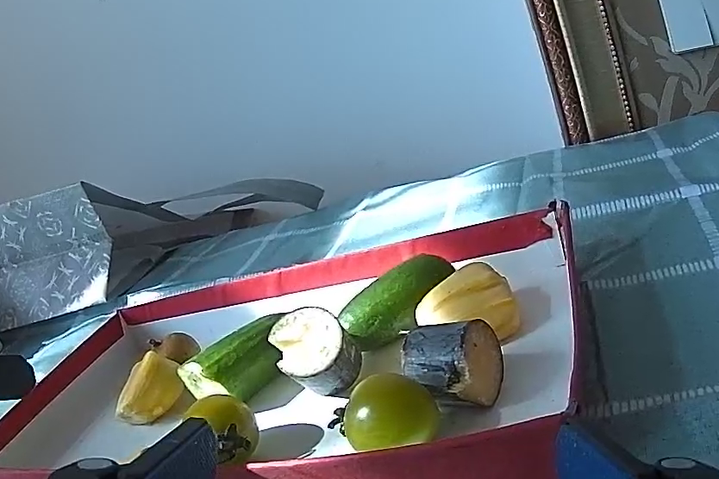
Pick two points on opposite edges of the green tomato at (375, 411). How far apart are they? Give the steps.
True size: about 3.6 cm
Endpoints: (342, 416), (436, 403)
Size in the image = sqrt((436 - 342)^2 + (416 - 403)^2) = 95 px
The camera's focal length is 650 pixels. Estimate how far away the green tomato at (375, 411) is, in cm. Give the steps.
Distance = focal length * true size / size in the image = 650 * 3.6 / 95 = 24.6 cm
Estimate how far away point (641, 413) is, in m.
0.23
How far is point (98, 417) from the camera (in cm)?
35.8
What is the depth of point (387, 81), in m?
0.73
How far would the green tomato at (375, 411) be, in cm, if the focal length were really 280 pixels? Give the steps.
Distance = focal length * true size / size in the image = 280 * 3.6 / 95 = 10.6 cm
